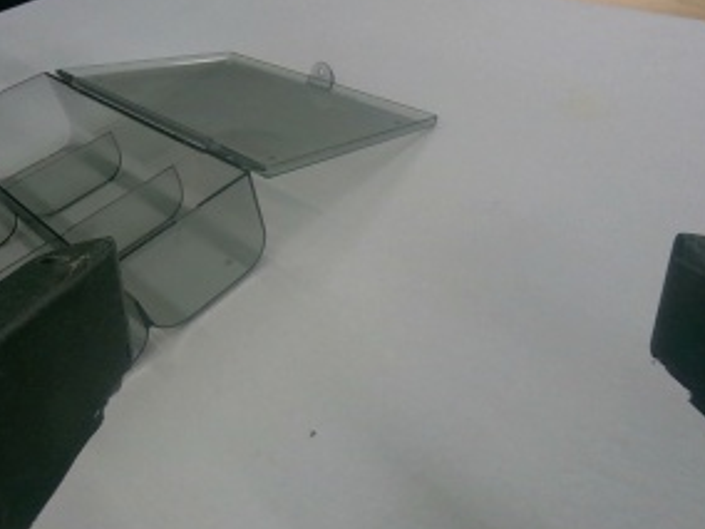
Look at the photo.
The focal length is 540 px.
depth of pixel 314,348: 198 mm
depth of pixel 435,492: 157 mm
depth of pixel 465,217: 240 mm
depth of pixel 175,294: 205 mm
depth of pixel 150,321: 203 mm
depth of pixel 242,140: 304 mm
